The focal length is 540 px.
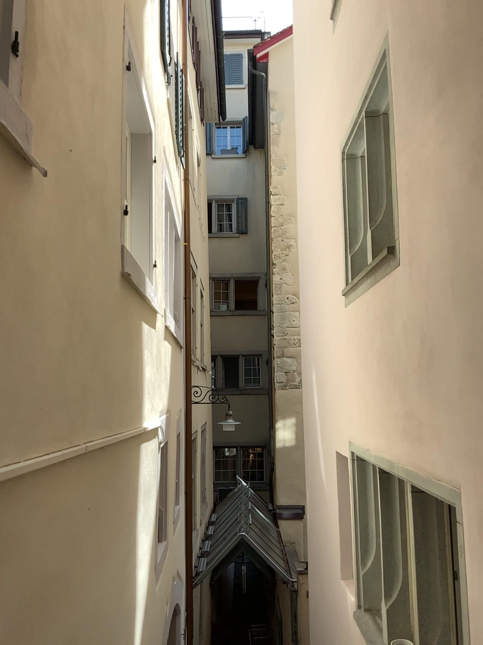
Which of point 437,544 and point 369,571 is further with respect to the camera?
point 369,571

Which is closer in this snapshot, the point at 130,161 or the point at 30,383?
the point at 30,383

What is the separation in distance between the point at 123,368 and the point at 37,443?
4.43 feet

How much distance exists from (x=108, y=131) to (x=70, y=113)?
0.56 m

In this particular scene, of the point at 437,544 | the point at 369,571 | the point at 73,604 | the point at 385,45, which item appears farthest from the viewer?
the point at 369,571

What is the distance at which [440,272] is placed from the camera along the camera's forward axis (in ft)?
8.18

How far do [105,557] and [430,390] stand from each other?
177cm

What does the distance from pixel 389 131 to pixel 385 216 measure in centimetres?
59

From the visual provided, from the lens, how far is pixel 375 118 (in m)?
3.84

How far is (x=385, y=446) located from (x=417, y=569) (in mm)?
742

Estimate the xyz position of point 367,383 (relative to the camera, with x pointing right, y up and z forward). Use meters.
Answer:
(0.92, -0.46, 3.95)

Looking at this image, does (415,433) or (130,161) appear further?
(130,161)

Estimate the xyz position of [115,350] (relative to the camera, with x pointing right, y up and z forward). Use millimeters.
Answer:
(-686, -160, 2902)

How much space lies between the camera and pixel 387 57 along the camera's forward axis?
3244mm

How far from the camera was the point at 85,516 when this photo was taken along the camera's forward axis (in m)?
2.26

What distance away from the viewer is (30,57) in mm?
1730

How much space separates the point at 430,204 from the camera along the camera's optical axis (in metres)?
2.59

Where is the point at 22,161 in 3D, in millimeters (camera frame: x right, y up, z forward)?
(-677, 490, 1651)

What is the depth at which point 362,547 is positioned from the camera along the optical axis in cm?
461

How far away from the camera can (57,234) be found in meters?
1.98

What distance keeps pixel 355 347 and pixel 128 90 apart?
8.97 ft

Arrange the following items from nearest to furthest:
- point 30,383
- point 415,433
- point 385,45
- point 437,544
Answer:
1. point 30,383
2. point 437,544
3. point 415,433
4. point 385,45

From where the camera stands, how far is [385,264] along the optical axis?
3451 millimetres
